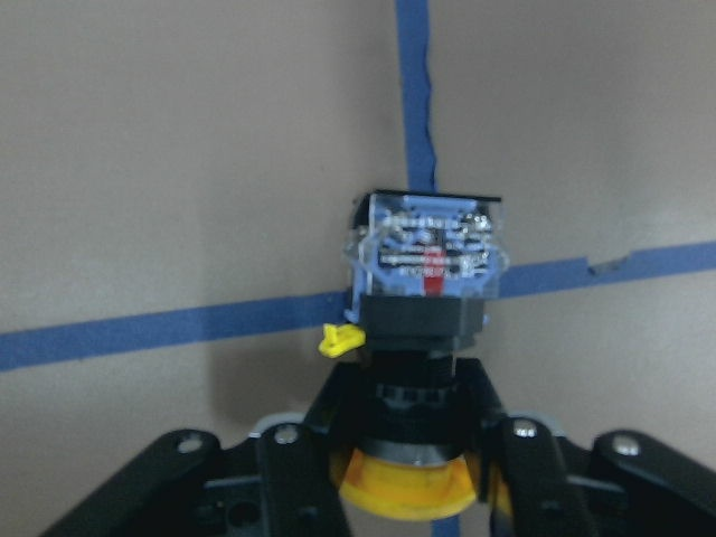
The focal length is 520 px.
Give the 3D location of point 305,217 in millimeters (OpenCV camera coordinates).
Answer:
(-18, -14, 151)

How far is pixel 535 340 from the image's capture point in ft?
0.558

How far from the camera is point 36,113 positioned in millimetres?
134

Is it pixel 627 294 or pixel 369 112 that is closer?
pixel 369 112

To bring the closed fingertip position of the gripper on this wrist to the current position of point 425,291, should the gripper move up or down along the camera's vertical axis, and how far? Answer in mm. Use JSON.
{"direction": "up", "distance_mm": 33}

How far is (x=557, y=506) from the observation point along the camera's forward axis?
0.268 ft

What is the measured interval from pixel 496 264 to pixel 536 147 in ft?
0.182

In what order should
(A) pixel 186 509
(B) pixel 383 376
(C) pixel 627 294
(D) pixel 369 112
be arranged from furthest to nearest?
(C) pixel 627 294 > (D) pixel 369 112 > (B) pixel 383 376 > (A) pixel 186 509

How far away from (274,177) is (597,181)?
103mm

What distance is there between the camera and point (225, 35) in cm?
14.1

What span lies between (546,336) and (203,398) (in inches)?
4.28

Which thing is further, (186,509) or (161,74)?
(161,74)

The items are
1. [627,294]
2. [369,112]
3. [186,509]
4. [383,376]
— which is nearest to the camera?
[186,509]

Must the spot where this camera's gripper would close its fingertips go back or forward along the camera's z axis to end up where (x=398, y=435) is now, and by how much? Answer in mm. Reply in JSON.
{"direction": "back", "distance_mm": 33}

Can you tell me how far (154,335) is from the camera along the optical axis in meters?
0.146

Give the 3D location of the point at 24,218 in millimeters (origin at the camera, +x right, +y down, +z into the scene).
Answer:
(-89, -13, 136)

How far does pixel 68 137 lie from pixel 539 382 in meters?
0.157

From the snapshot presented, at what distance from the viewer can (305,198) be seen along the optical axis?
5.91 inches

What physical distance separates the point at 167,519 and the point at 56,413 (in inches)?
2.91

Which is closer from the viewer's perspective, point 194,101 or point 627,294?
point 194,101

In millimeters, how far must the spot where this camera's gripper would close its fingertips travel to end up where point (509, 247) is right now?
56

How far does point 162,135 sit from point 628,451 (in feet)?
0.440

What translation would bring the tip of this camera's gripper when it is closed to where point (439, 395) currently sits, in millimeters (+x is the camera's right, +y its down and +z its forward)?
(6, -7, -30)

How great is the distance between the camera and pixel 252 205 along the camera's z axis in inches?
5.80

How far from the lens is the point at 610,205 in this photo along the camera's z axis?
0.171 metres

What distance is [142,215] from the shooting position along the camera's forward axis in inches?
5.58

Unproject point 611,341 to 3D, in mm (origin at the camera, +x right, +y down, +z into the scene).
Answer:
(82, 25, 176)
